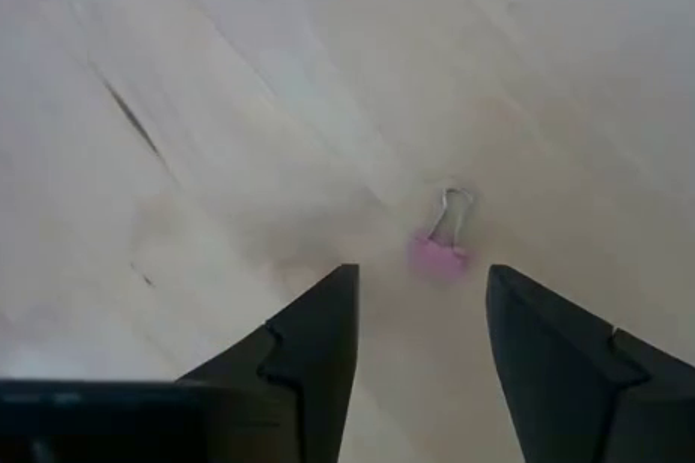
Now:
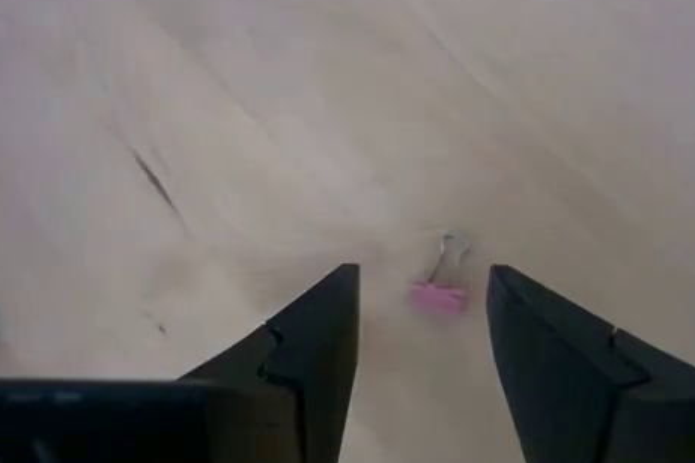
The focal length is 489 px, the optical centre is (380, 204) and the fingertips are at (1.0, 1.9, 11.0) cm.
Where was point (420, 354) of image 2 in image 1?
[420, 314]
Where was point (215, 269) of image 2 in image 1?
[203, 221]
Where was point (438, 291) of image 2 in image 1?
[440, 249]
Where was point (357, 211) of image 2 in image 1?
[355, 161]
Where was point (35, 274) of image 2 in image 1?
[9, 218]
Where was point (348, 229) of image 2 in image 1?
[344, 180]
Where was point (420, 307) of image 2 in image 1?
[421, 265]
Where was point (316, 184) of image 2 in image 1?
[311, 131]
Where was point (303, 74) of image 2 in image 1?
[298, 9]
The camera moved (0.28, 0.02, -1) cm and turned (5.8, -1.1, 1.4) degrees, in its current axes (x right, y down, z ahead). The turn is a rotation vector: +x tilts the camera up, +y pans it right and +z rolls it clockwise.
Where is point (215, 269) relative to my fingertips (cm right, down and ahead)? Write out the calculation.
Same point in image 1: (203, 221)
Lens distortion: small
Without the rotation = (203, 221) rotated by (-5.8, 1.1, -1.4) degrees = (213, 275)
Parallax in y = 275 - 269 = 6 px, too small to triangulate
Estimated depth ≈ 17.3 cm
Right of the camera = (x - centre x) × depth / focal length = (215 - 380) × 17.3 / 489 = -5.8 cm
Down from the camera = (y - centre y) × depth / focal length = (269 - 204) × 17.3 / 489 = 2.3 cm
Offset = (right, down, depth) - fingertips = (-5.8, 2.3, 17.3) - (1.0, 1.9, 11.0) = (-6.8, 0.4, 6.3) cm
Between the fingers? no
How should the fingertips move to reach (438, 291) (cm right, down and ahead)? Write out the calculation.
Same point in image 1: (440, 249)
Lens distortion: small
Without the rotation = (440, 249) rotated by (-5.8, 1.1, -1.4) degrees = (452, 298)
Parallax in x = 452 - 438 = 14 px
Pixels from centre = 452 - 380 = 72 px
Depth = (focal length × move right - pixels from centre × move ahead) / parallax = (489 × 0.28 - 72 × (-1)) / 14 = (136.92 - (-72)) / 14 = 208.92 / 14 = 14.9 cm
Right of the camera = (x - centre x) × depth / focal length = (438 - 380) × 14.9 / 489 = 1.8 cm
Down from the camera = (y - centre y) × depth / focal length = (291 - 204) × 14.9 / 489 = 2.7 cm
Offset = (right, down, depth) - fingertips = (1.8, 2.7, 14.9) - (1.0, 1.9, 11.0) = (0.8, 0.8, 3.9) cm
Between the fingers? no
